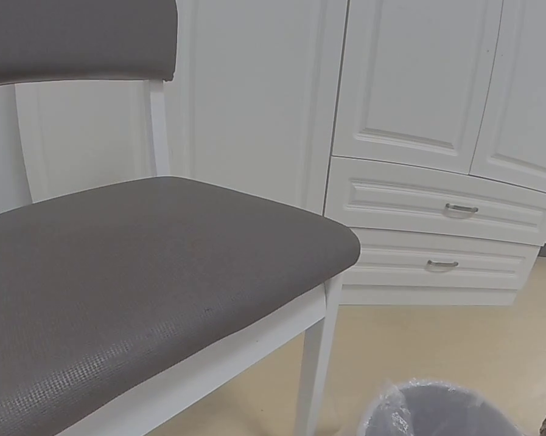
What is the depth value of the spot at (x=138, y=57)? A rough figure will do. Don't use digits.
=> forty-five centimetres
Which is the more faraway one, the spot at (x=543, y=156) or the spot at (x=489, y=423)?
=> the spot at (x=543, y=156)
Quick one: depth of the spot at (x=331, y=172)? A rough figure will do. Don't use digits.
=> eighty centimetres
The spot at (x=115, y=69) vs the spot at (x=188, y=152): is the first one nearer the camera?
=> yes
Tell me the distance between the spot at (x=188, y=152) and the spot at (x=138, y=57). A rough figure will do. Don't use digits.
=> thirty-three centimetres
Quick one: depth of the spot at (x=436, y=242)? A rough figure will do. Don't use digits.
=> eighty-seven centimetres
